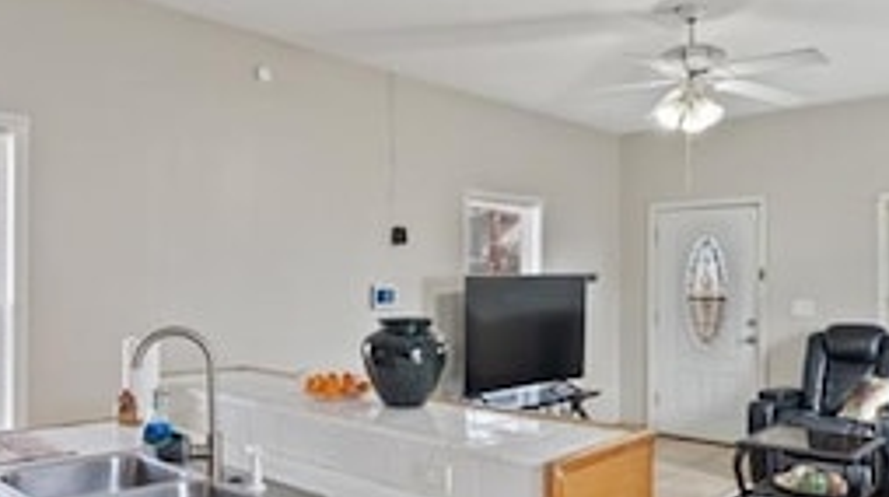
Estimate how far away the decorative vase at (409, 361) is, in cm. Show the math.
Endpoints: (404, 314), (404, 409)
Actual size ≈ 25.4 cm
Apparent size = 409 − 314 = 95 px
Focal length ≈ 830 px
Distance from the camera = focal length × actual size ÷ apparent size = 830 × 25.4 ÷ 95 = 221.9 cm
